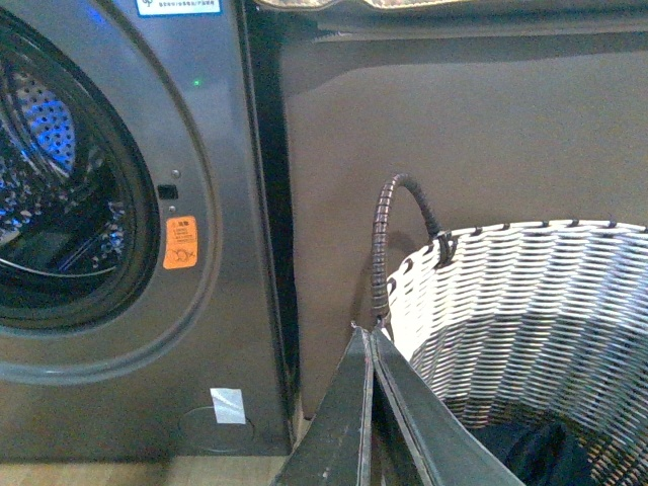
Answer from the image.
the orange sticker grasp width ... 3 cm.
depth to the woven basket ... 45 cm.
